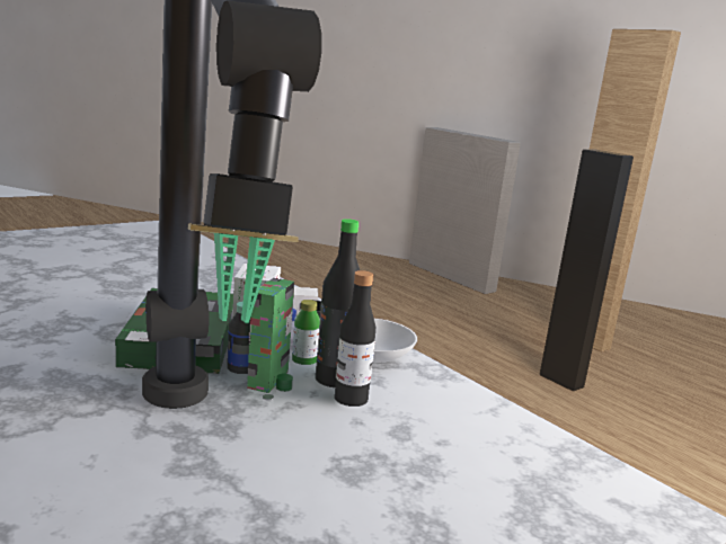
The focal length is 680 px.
The range from the camera to the bottle seen at (306, 333) is 51 inches.
Measured from the camera, pixel (256, 438) is 41 inches away.
The box seen at (269, 335) is at a depth of 45 inches.
In the real scene, the box seen at (269, 335) and pixel (256, 438) are separated by 7 inches, point to point.
From where the picture was taken, pixel (166, 388) is about 43 inches away.
